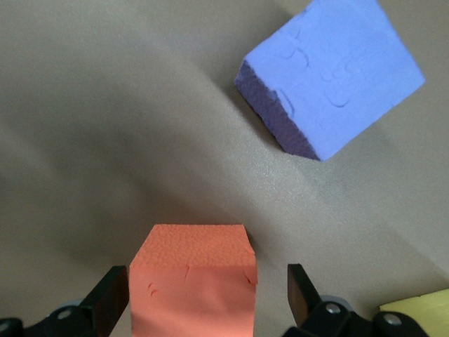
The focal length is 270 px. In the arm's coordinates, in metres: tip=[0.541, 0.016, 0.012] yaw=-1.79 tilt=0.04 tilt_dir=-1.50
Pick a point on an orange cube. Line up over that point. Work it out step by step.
Orange cube: at (193, 272)
Spot straight below the gripper: (208, 268)
Error right in the picture ~ -0.005 m
Error up in the picture ~ 0.019 m
Picture right, in the arm's axes = (cos(yaw), sin(yaw)) = (cos(-1.79), sin(-1.79)) = (-0.217, -0.976)
Picture up, in the arm's axes = (-sin(yaw), cos(yaw)) = (0.976, -0.217)
Move = error right * picture right + error up * picture up = -0.005 * (-0.217, -0.976) + 0.019 * (0.976, -0.217) = (0.020, 0.001) m
Goal = tip + move = (0.541, 0.016) + (0.020, 0.001) = (0.561, 0.017) m
Length of the move = sqrt(0.020**2 + 0.001**2) = 0.02002 m
Lined up before the move (within 0.02 m)? 0.02002 >= 0.02, so no
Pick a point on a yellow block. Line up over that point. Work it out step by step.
Yellow block: at (429, 309)
Spot straight below the gripper: (208, 268)
Error right in the picture ~ 0.146 m
Error up in the picture ~ -0.036 m
Picture right, in the arm's axes = (cos(yaw), sin(yaw)) = (cos(-1.79), sin(-1.79)) = (-0.217, -0.976)
Picture up, in the arm's axes = (-sin(yaw), cos(yaw)) = (0.976, -0.217)
Move = error right * picture right + error up * picture up = 0.146 * (-0.217, -0.976) + (-0.036) * (0.976, -0.217) = (-0.067, -0.135) m
Goal = tip + move = (0.541, 0.016) + (-0.067, -0.135) = (0.474, -0.119) m
Length of the move = sqrt((-0.067)**2 + (-0.135)**2) = 0.151 m
Lined up before the move (within 0.02 m)? 0.151 >= 0.02, so no
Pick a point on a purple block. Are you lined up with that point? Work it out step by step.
Purple block: at (337, 67)
Spot straight below the gripper: (208, 268)
Error right in the picture ~ 0.058 m
Error up in the picture ~ 0.107 m
Picture right, in the arm's axes = (cos(yaw), sin(yaw)) = (cos(-1.79), sin(-1.79)) = (-0.217, -0.976)
Picture up, in the arm's axes = (-sin(yaw), cos(yaw)) = (0.976, -0.217)
Move = error right * picture right + error up * picture up = 0.058 * (-0.217, -0.976) + 0.107 * (0.976, -0.217) = (0.092, -0.080) m
Goal = tip + move = (0.541, 0.016) + (0.092, -0.080) = (0.633, -0.064) m
Length of the move = sqrt(0.092**2 + (-0.080)**2) = 0.122 m
Lined up (within 0.02 m)? 0.122 >= 0.02, so no
